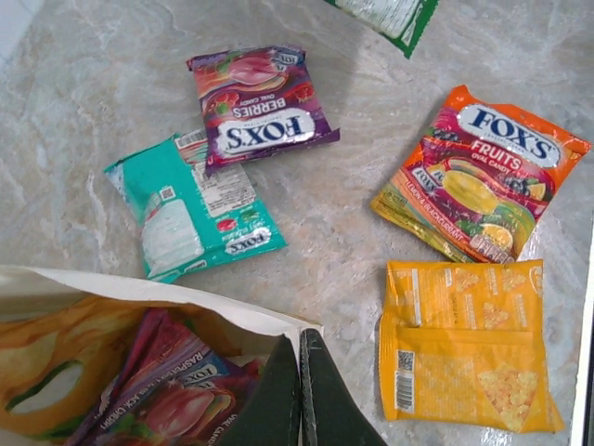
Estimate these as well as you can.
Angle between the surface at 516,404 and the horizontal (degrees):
5
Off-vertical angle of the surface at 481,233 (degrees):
78
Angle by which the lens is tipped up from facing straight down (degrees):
19
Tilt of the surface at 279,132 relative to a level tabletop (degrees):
9
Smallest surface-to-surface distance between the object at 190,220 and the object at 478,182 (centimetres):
8.9
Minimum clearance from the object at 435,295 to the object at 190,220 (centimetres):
9.7
